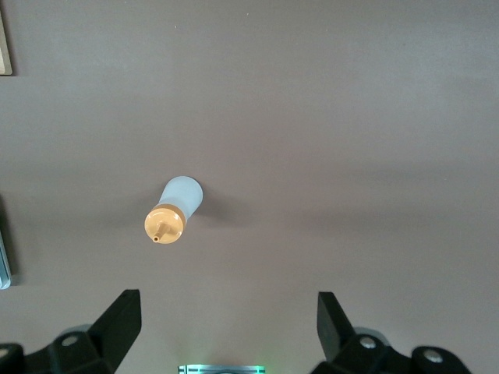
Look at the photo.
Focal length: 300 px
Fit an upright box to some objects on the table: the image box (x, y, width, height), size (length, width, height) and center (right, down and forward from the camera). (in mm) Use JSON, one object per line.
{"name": "white bottle orange cap", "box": [144, 176, 59, 68], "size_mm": [58, 58, 181], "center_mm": [-113, 29, 478]}

